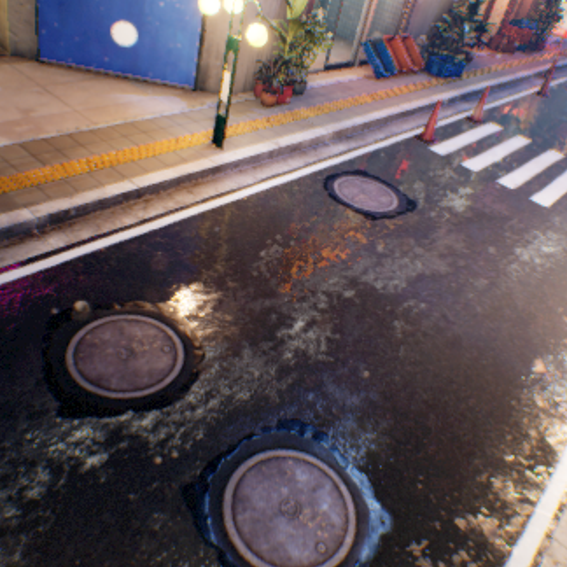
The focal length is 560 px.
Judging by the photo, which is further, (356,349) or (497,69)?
(497,69)

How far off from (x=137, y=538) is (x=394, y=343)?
330 cm

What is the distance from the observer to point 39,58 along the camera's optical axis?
9.51 m

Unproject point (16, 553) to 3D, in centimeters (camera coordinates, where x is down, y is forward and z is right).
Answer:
(176, 384, -174)

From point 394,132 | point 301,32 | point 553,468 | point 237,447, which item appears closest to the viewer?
point 237,447

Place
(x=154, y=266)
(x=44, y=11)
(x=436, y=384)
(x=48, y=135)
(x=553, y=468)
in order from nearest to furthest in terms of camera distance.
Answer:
(x=553, y=468) → (x=436, y=384) → (x=154, y=266) → (x=48, y=135) → (x=44, y=11)

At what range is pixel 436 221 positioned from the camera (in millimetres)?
8626

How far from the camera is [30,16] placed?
9.25 meters

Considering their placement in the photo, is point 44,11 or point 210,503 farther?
point 44,11

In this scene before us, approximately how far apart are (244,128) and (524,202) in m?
5.16

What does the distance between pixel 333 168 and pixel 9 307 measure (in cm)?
561

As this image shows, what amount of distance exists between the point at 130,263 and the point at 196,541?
3229 mm

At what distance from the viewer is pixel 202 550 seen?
4.09 m

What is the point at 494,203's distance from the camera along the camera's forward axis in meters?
9.57

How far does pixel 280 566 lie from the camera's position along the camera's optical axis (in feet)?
13.5

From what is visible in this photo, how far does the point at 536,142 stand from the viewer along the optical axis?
41.5 ft

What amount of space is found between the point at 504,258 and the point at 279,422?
15.8ft

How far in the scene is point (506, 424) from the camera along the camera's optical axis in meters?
5.60

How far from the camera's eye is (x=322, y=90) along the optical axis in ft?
38.5

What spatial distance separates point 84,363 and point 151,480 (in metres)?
1.33

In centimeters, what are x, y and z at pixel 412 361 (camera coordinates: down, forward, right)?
(82, 604, 139)

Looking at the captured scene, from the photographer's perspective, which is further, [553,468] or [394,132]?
[394,132]

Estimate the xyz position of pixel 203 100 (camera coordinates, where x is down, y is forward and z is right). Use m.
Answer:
(-3.30, 9.91, -1.42)
